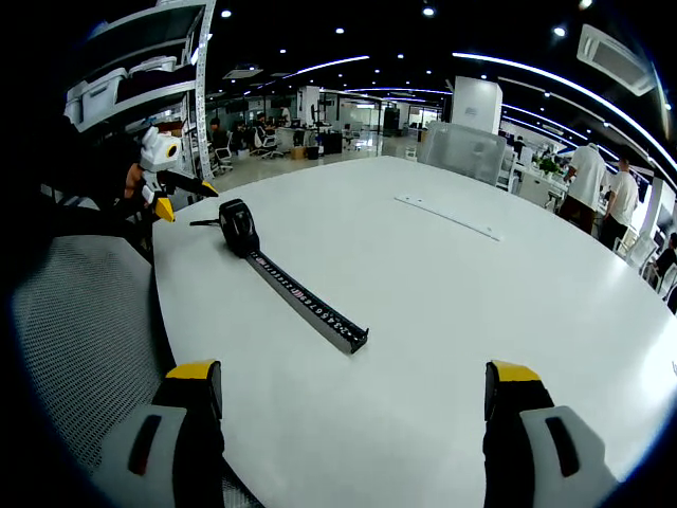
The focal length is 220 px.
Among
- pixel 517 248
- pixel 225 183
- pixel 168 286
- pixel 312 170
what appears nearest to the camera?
pixel 168 286

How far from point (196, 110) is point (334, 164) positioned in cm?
79.2

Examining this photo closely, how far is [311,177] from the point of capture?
75.4 cm

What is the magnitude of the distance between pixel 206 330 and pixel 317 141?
487.7 centimetres

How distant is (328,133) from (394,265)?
488.4 centimetres

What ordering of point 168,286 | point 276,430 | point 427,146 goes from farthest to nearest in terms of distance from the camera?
point 427,146 → point 168,286 → point 276,430

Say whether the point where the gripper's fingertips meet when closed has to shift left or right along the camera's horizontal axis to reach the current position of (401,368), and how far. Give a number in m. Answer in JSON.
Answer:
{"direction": "right", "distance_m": 0.052}

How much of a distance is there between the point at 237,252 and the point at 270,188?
371 millimetres

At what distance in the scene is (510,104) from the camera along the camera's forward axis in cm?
353.9

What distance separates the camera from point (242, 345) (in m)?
0.218

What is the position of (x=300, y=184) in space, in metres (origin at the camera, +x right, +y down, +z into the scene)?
(-0.146, -0.238, 0.675)

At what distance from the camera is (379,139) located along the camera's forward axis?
16.887 feet

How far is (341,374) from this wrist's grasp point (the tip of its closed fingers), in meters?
0.092

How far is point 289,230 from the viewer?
1.408 feet

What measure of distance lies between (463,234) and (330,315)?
0.367 metres

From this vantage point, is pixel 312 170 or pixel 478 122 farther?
pixel 478 122

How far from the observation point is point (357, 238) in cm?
41.2

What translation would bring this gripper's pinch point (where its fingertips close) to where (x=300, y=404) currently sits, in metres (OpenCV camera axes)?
(-0.046, 0.071, 0.046)

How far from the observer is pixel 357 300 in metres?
0.286

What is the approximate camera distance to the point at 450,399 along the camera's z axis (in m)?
0.173

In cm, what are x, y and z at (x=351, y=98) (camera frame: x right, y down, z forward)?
(13.5, -463.1, 527.5)

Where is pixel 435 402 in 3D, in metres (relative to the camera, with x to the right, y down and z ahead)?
(0.085, 0.138, 0.173)

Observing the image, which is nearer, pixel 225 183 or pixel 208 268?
pixel 208 268

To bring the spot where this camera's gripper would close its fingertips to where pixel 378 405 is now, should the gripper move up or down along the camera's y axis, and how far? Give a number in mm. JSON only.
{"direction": "down", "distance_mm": 73}

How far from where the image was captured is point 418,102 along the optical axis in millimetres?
5074

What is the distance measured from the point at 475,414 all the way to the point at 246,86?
24.800 feet

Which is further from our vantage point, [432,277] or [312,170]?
[312,170]
